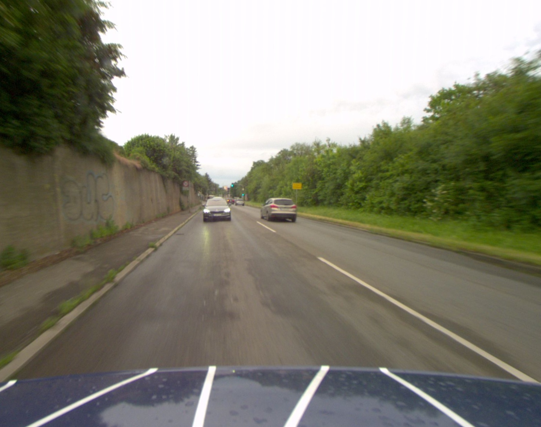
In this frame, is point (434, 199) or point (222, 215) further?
point (222, 215)

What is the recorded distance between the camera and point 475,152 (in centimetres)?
1589

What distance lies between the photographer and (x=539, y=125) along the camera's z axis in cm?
1238

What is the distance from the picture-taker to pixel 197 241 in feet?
39.7

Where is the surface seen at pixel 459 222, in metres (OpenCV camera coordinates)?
(8.28, 0.35, 16.88)

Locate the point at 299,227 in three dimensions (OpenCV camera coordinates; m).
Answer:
(1.37, 0.70, 18.42)

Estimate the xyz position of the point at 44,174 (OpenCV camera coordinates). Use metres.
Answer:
(-5.54, -0.95, 7.30)

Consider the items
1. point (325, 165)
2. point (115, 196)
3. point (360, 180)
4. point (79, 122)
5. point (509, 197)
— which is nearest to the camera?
point (79, 122)

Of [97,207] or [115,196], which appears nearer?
[97,207]

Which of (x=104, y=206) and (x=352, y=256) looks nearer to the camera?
(x=352, y=256)

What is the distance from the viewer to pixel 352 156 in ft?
103

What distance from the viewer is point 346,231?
16.9m

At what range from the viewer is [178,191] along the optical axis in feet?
115

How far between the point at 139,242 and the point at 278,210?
9.33 m

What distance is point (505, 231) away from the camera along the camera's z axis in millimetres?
14092

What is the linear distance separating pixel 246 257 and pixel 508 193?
11.9 m

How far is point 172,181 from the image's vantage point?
1219 inches

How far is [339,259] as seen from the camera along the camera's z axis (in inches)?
358

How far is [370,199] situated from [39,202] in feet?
67.8

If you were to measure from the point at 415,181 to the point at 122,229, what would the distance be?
617 inches

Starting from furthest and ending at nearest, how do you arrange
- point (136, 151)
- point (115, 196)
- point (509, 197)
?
point (136, 151)
point (509, 197)
point (115, 196)

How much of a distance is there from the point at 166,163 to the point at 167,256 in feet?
58.8

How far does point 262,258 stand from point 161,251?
11.0 ft
